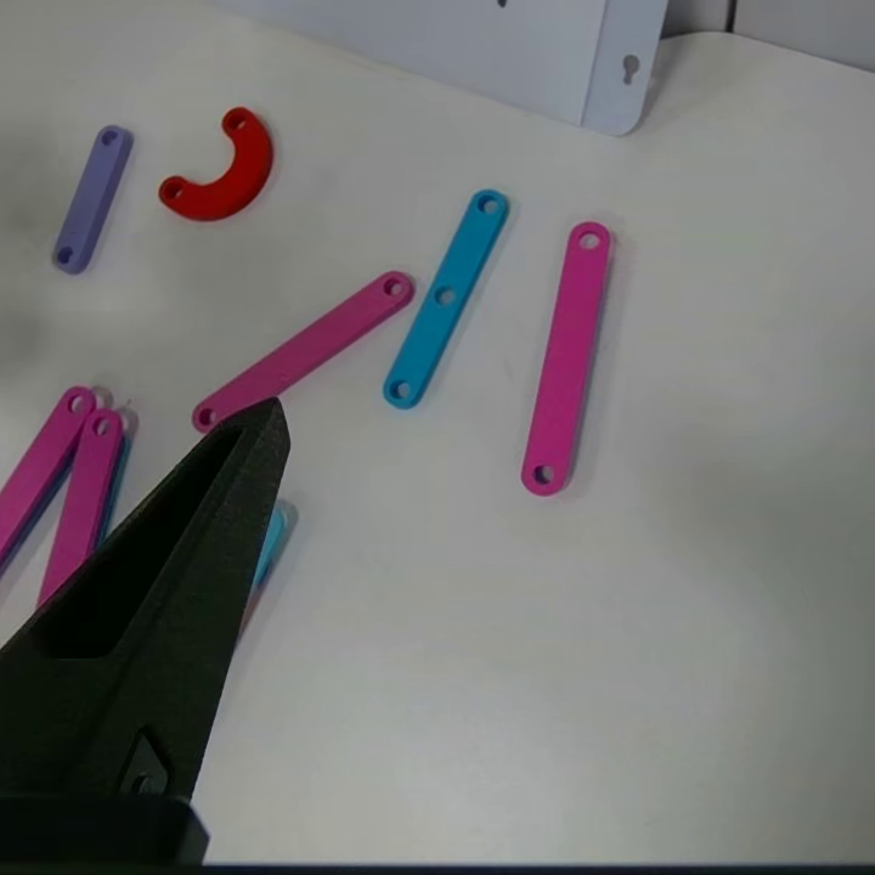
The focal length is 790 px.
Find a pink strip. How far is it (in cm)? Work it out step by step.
Location: (289, 362)
Edges: (197, 428), (410, 278)
Size in pixels = √((410 − 197)² + (428 − 278)²) = 261 px
Actual size ≈ 13.1 cm
Distance = focal length × actual size ÷ size in pixels = 790 × 13.1 ÷ 261 = 39.7 cm
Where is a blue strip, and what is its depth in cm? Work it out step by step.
Location: (484, 216)
Edges: (395, 406), (497, 192)
Size in pixels = √((497 − 395)² + (406 − 192)²) = 237 px
Actual size ≈ 11.9 cm
Distance = focal length × actual size ÷ size in pixels = 790 × 11.9 ÷ 237 = 39.7 cm
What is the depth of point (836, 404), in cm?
35.3
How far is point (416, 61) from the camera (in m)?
0.42
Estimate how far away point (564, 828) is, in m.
0.33
